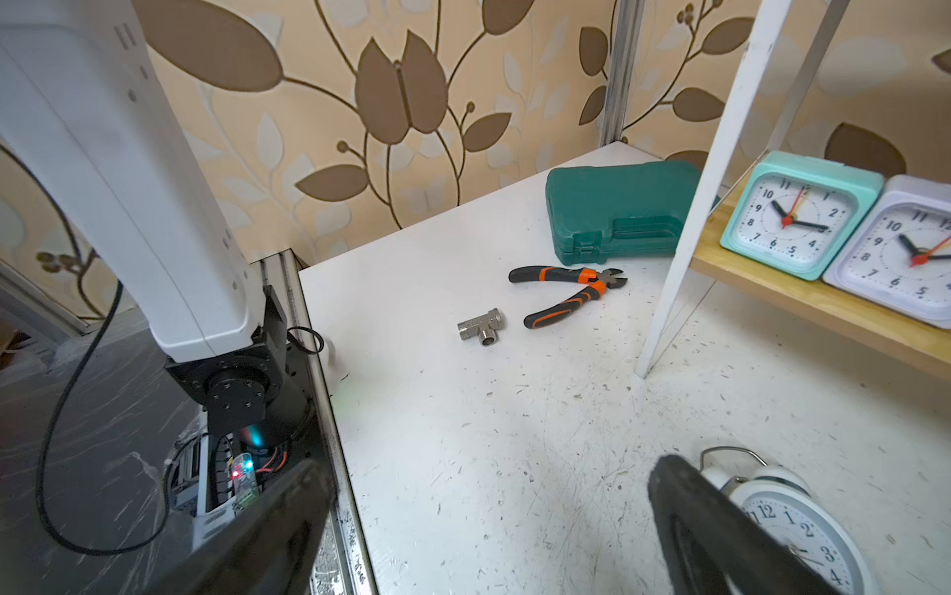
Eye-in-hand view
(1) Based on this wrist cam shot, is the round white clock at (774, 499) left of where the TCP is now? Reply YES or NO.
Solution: NO
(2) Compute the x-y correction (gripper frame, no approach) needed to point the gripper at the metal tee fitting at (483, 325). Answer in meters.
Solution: left 0.002 meters, then down 0.126 meters
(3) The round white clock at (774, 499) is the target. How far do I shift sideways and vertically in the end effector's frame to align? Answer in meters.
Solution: right 0.211 meters, then down 0.148 meters
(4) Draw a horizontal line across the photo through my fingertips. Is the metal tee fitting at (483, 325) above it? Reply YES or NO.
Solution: YES
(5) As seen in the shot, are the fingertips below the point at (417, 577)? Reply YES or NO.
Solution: NO
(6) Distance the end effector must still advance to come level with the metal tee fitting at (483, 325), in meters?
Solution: 0.280 meters
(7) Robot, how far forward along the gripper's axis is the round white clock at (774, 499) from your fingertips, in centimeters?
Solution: 9.3 centimeters
